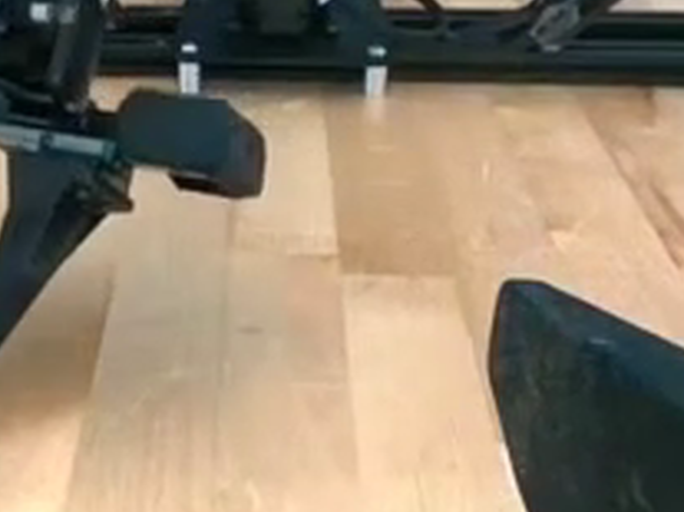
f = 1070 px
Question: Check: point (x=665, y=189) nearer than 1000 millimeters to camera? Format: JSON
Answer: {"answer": true}

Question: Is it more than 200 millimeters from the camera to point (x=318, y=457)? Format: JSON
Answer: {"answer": true}

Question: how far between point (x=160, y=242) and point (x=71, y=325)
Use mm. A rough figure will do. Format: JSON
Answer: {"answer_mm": 69}

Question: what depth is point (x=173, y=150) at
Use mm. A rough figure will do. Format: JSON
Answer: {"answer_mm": 344}

